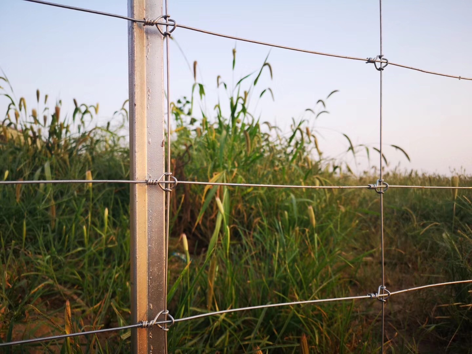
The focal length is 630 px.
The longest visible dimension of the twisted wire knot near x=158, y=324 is 41mm.
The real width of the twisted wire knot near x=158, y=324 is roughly 21mm.
